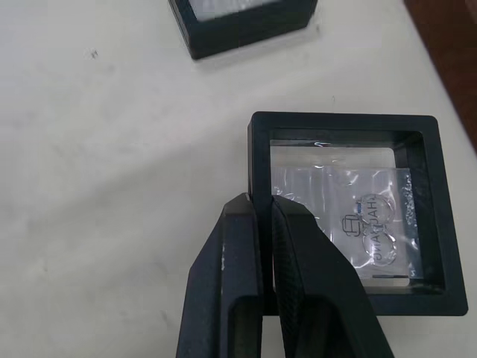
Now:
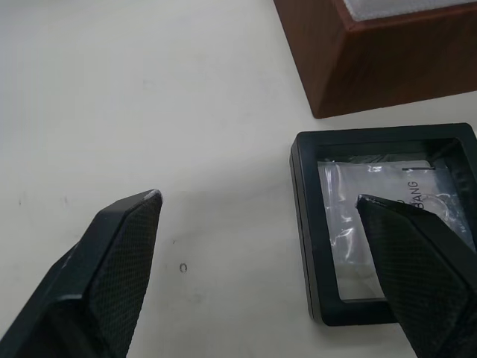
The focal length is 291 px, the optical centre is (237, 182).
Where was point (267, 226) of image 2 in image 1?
[151, 13]
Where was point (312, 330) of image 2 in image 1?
[197, 62]
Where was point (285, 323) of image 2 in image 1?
[178, 63]
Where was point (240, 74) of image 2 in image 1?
out of view
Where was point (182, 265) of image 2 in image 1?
[95, 50]
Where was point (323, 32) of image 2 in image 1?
out of view
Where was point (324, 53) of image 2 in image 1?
out of view
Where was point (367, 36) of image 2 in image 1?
out of view
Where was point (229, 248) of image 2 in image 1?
[127, 33]
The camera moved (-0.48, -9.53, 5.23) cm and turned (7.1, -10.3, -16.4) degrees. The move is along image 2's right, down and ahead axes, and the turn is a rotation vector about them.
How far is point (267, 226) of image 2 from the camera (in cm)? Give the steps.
Same point in image 1: (151, 13)
Lens distortion: small
With the camera's turn undone = (151, 13) rotated by (-7.1, 10.3, 16.4) degrees = (250, 52)
Shift in y = 52 - 226 = -174 px
Pixels from centre = 52 - 182 = -130 px
Depth = (focal length * move down - pixels from centre * move ahead) / shift = (291 * (-9.53) - (-130) * 5.23) / (-174) = (-2773.23 - (-679.9)) / (-174) = -2093.33 / (-174) = 12.0 cm
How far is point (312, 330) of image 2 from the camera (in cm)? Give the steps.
Same point in image 1: (197, 62)
Lens distortion: small
With the camera's turn undone = (197, 62) rotated by (-7.1, 10.3, 16.4) degrees = (279, 103)
Shift in y = 103 - 330 = -227 px
Pixels from centre = 103 - 182 = -79 px
Depth = (focal length * move down - pixels from centre * move ahead) / shift = (291 * (-9.53) - (-79) * 5.23) / (-227) = (-2773.23 - (-413.17)) / (-227) = -2360.06 / (-227) = 10.4 cm
